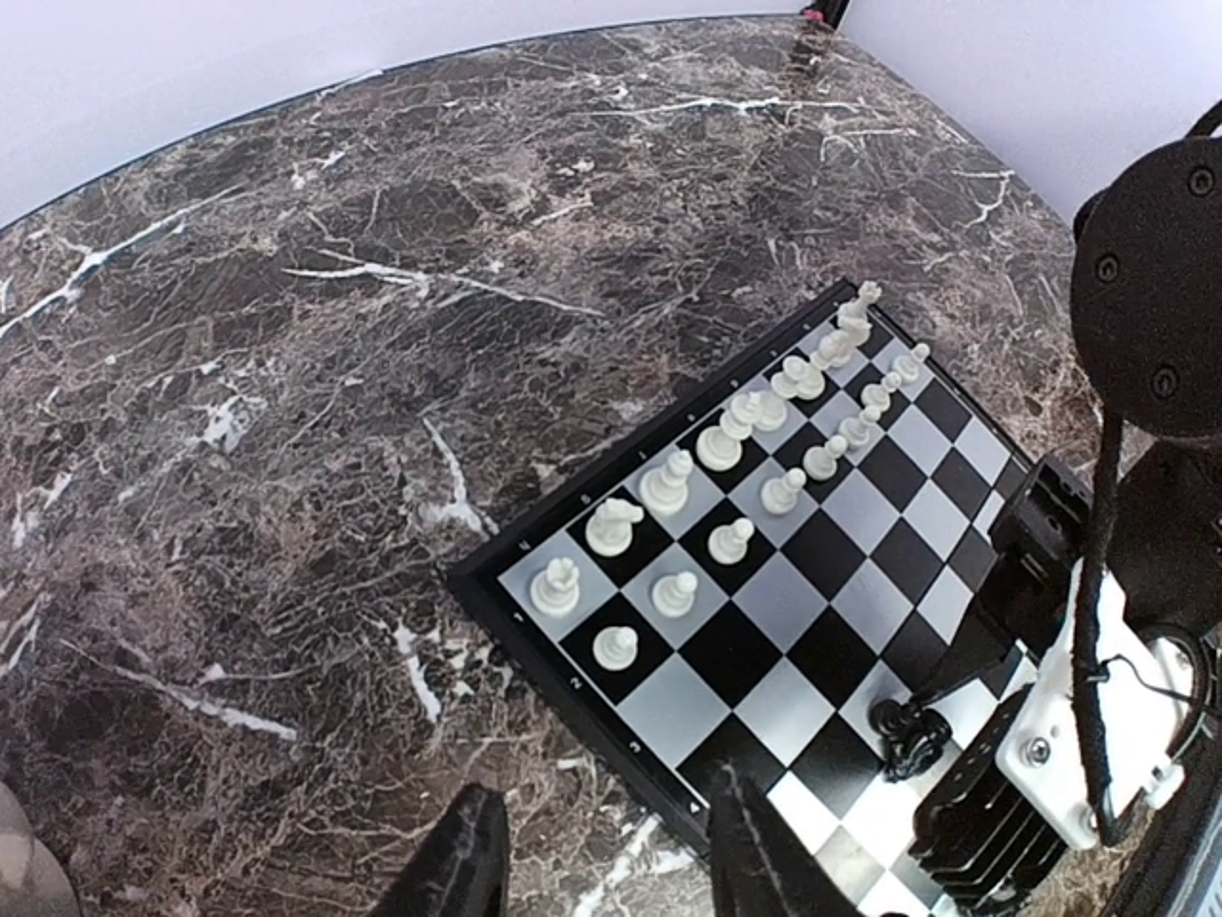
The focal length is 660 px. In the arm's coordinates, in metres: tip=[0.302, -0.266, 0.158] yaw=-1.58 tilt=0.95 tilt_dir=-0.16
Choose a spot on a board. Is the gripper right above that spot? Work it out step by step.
Board: at (842, 606)
Spot straight below the gripper: (526, 803)
Error right in the image ≈ 0.127 m
Error up in the image ≈ 0.075 m
Image right, in the arm's axes = (cos(yaw), sin(yaw)) = (cos(-1.58), sin(-1.58)) = (-0.009, -1.000)
Image up, in the arm's axes = (-sin(yaw), cos(yaw)) = (1.000, -0.009)
Move = error right × image right + error up × image up = 0.127 × (-0.009, -1.000) + 0.075 × (1.000, -0.009) = (0.074, -0.128) m
Goal = tip + move = (0.302, -0.266) + (0.074, -0.128) = (0.376, -0.394) m
Distance to move = √(0.074² + (-0.128)²) = 0.148 m
Lined up (within 0.02 m)? 0.148 ≥ 0.02, so no
